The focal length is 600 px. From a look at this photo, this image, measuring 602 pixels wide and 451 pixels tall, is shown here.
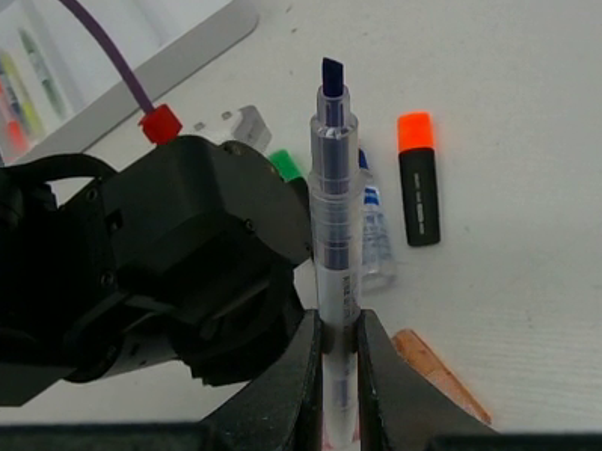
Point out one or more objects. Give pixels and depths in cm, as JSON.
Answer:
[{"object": "pen", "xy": [332, 169], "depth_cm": 10.6}]

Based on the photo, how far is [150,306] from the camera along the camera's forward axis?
0.732 ft

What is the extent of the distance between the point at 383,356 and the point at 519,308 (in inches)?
12.13

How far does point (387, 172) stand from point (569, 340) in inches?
7.17

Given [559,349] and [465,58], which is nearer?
[559,349]

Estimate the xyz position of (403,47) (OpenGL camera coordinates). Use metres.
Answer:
(0.087, 0.151, -0.502)

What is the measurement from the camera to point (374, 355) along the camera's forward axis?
108mm

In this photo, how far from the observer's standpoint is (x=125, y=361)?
248mm

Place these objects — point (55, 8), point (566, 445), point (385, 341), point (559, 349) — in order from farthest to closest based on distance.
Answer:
point (55, 8), point (559, 349), point (385, 341), point (566, 445)

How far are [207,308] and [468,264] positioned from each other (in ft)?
0.76

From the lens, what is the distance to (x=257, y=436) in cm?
7.4

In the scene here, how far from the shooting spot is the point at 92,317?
0.700 ft

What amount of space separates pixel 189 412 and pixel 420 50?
0.34 m

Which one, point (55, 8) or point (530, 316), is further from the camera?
point (55, 8)

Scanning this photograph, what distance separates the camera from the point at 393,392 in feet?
0.29

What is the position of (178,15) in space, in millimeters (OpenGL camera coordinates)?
(-121, 210, -608)

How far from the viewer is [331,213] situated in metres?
0.11

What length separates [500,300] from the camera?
1.289ft
